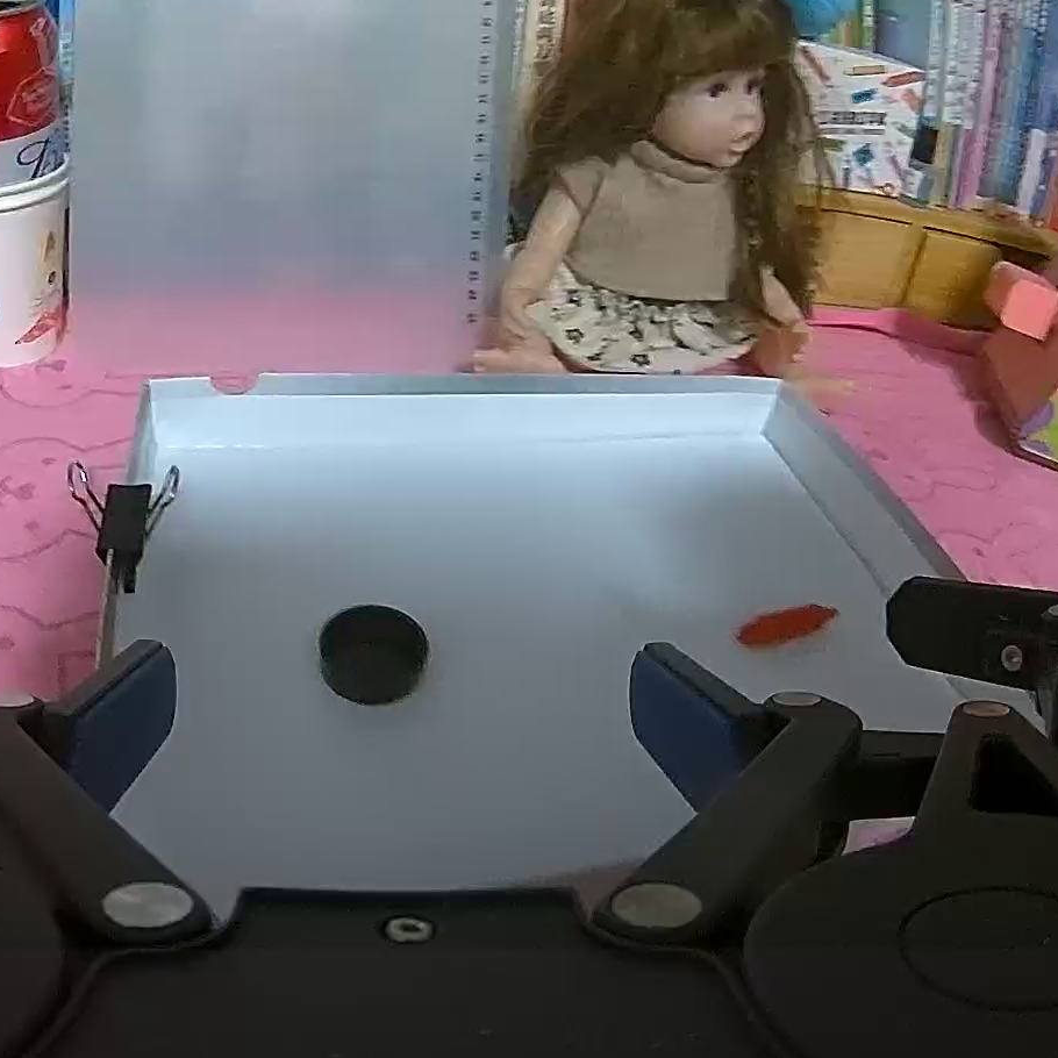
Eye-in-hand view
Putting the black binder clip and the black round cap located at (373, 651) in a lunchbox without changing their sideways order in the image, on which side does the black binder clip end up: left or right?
Left
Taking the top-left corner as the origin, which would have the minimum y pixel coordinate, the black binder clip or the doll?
The doll
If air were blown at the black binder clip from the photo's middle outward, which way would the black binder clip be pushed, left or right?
Left
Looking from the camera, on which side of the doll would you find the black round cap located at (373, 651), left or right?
Left
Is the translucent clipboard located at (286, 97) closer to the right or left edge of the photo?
Left
